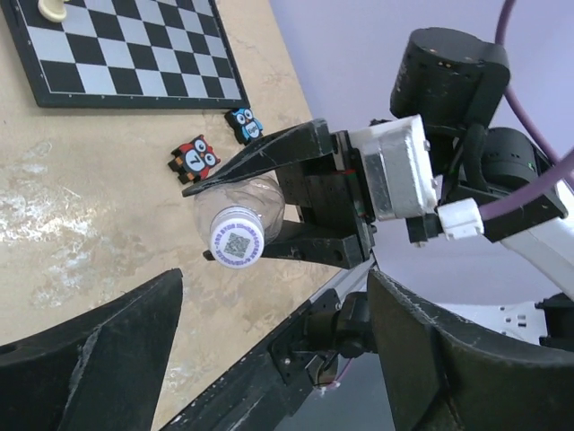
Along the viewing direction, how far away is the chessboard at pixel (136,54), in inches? 17.6 in
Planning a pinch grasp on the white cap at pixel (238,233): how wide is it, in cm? 2.9 cm
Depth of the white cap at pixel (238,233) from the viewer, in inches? 7.7 in
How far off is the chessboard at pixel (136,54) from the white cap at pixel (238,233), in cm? 37.6 cm
